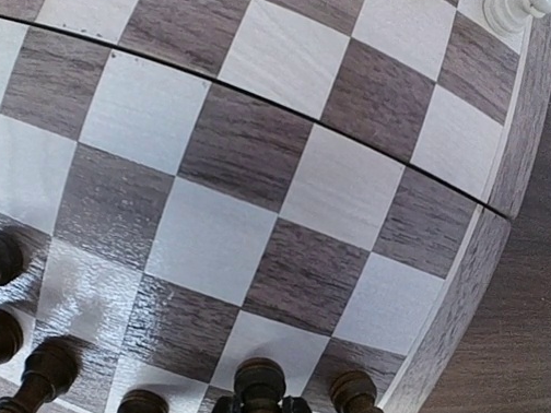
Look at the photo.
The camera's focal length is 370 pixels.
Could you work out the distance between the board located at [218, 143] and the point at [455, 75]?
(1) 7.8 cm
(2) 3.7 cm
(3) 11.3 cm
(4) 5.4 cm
(1) 7.8 cm
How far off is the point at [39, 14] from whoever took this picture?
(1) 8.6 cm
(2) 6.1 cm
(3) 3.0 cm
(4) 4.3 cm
(1) 8.6 cm
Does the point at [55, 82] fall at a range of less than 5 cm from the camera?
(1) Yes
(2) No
(2) No
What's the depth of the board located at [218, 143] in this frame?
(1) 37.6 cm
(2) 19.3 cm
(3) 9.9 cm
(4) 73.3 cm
(3) 9.9 cm
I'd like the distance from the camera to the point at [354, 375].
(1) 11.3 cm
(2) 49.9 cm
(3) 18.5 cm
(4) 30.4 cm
(1) 11.3 cm
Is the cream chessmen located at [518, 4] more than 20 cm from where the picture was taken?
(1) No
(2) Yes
(1) No
